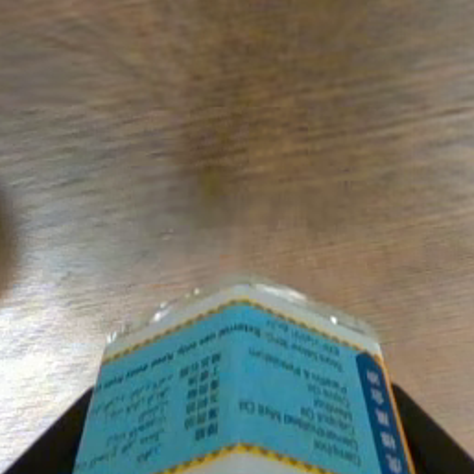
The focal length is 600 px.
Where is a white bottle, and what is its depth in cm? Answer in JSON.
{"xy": [242, 441], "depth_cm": 6.1}
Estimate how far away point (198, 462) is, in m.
0.06
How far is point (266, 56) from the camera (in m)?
0.10
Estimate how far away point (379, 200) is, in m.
0.11
